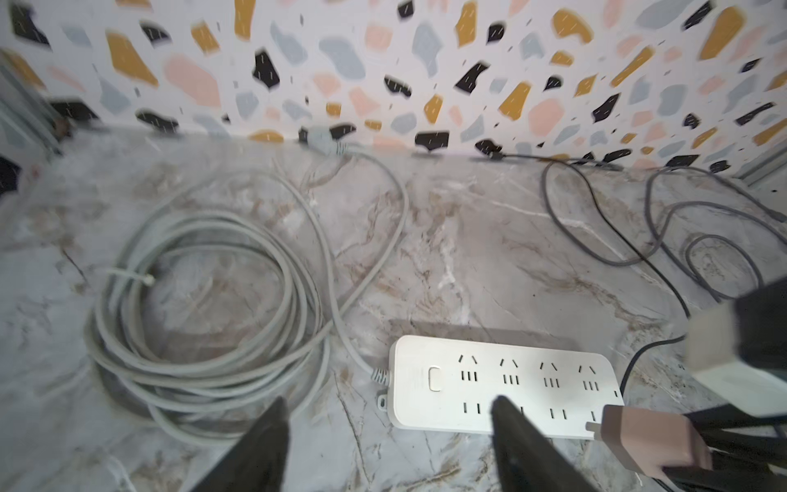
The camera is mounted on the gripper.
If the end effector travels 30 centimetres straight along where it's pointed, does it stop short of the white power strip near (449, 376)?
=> no
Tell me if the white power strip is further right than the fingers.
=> yes
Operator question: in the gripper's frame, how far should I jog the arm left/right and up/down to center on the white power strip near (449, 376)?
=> right: 5.7 centimetres, then down: 12.4 centimetres
